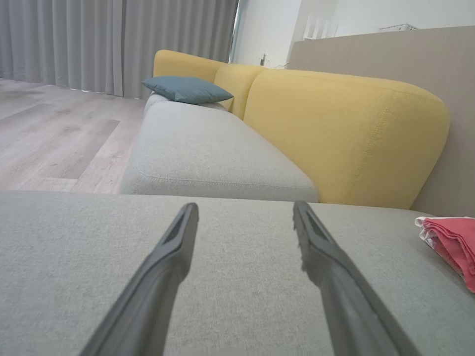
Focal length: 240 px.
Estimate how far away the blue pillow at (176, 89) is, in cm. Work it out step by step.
True size ≈ 56.2 cm
Edge pixels: (148, 88), (228, 92)
Apparent size = √((228 − 148)² + (92 − 88)²) = 80 px
Depth = focal length × true size / apparent size = 240 × 56.2 / 80 = 168.6 cm
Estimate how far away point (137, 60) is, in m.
3.160
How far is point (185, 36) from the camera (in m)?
3.185
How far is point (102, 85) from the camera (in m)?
3.157
